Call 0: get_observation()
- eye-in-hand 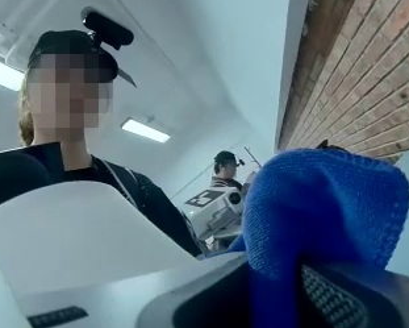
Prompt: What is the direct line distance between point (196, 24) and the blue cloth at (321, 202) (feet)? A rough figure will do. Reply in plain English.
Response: The distance is about 7 feet.

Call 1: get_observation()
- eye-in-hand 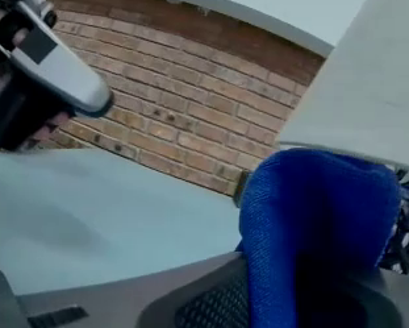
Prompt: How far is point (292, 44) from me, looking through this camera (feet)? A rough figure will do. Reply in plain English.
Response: 2 feet, roughly.

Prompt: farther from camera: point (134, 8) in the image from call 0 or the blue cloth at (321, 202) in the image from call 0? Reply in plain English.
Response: Point (134, 8) in the image from call 0, by depth.

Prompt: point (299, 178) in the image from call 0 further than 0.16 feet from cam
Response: yes

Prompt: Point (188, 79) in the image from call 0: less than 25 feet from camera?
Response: yes

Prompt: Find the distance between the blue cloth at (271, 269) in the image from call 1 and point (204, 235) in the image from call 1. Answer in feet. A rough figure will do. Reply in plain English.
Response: 1 foot

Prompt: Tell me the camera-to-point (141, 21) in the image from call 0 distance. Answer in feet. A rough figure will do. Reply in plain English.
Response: I'd estimate 7 feet.

